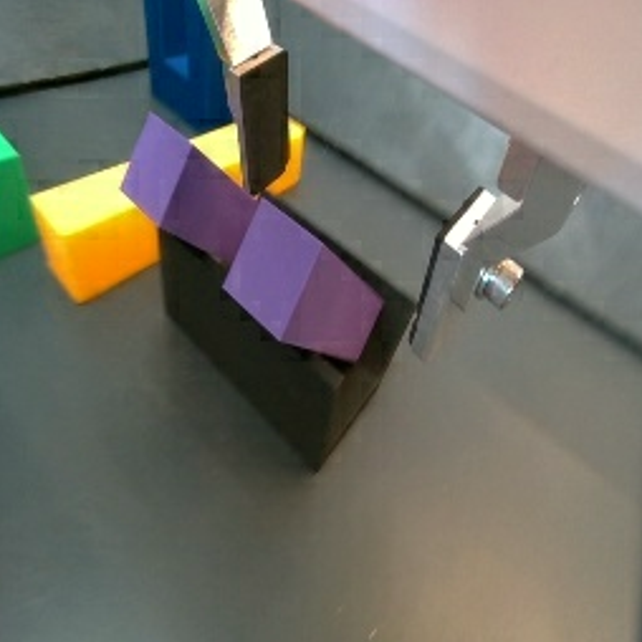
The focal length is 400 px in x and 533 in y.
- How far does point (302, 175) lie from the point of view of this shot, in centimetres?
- 36.7 centimetres.
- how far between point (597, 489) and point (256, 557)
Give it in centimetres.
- 18.8 centimetres.
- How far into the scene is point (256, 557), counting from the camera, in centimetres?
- 16.7 centimetres.
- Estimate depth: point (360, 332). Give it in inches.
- 8.3 inches.
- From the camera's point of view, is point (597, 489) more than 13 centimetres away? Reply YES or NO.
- YES.
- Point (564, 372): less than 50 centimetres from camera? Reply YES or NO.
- YES.
